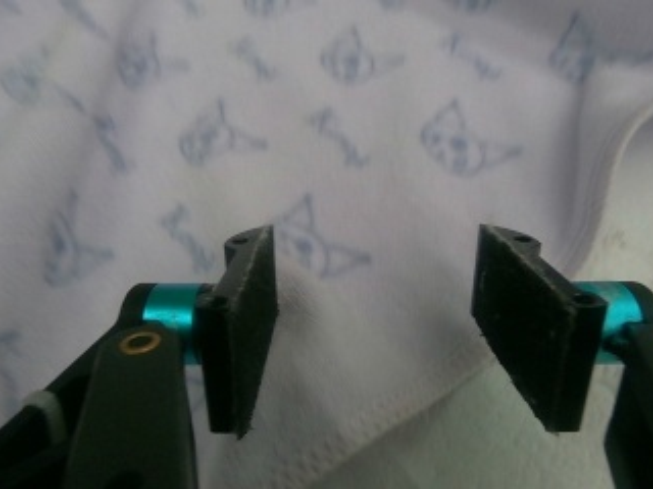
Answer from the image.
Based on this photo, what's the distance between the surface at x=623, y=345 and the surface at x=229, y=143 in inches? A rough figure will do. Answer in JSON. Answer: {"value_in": 5}
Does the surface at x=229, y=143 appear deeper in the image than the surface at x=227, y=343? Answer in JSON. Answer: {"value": true}
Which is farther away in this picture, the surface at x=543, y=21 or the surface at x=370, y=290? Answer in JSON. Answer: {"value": "surface at x=543, y=21"}
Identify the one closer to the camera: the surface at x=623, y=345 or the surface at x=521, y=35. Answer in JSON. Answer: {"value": "surface at x=623, y=345"}
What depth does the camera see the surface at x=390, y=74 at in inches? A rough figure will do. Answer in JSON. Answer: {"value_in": 6}
